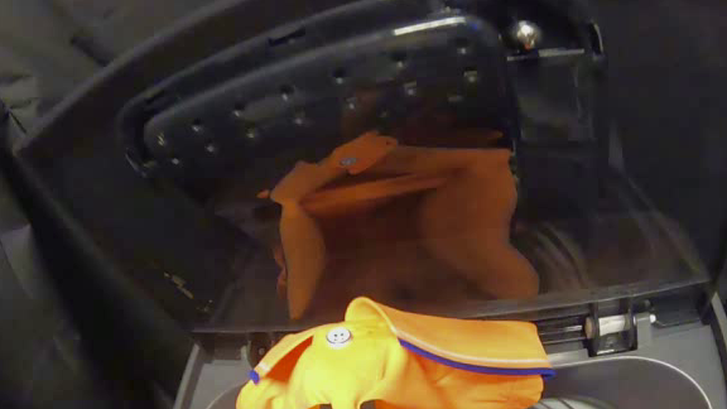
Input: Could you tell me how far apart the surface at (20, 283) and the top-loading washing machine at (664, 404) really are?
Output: 81.7 centimeters
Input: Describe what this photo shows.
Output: A bright orange garment with a blue-edged collar and a light button is at the opening of what looks like a top-loading washing machine. Behind it is a dark, shiny raised lid that reflects the garment. The surroundings are mostly dark, with grey casing along the bottom.
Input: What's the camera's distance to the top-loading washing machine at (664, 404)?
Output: 16.6 centimeters
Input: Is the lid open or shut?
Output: Open
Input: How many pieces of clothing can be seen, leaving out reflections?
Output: There is one piece of clothing.
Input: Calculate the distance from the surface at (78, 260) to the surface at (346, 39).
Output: 69.1 centimeters
